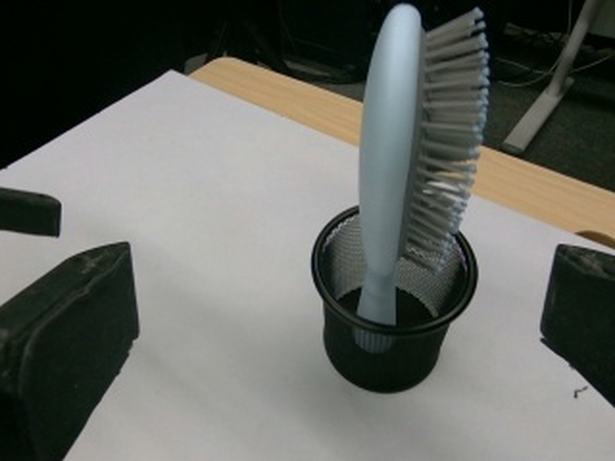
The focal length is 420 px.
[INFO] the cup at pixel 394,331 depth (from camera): 0.2 metres
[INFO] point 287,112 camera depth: 0.5 metres
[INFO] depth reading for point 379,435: 0.3 metres
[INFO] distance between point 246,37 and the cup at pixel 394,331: 1.5 metres
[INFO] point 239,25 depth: 1.5 metres
